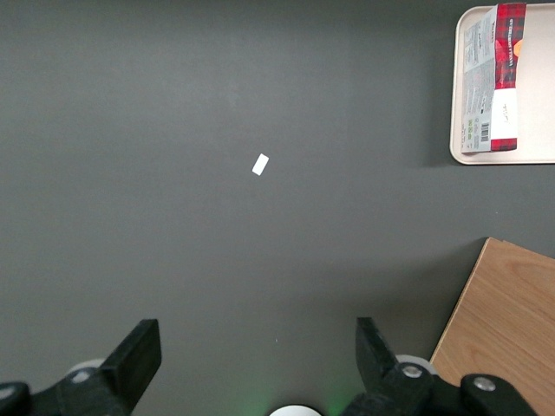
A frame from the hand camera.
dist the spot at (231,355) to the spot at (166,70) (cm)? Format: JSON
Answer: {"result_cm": 57.7}
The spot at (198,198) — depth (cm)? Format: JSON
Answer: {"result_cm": 65.2}
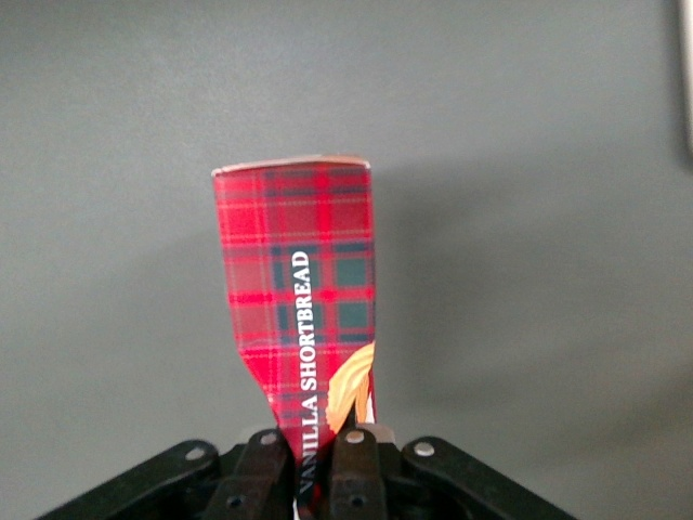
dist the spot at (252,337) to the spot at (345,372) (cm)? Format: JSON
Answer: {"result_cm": 2.6}
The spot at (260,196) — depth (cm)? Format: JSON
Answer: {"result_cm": 10.1}
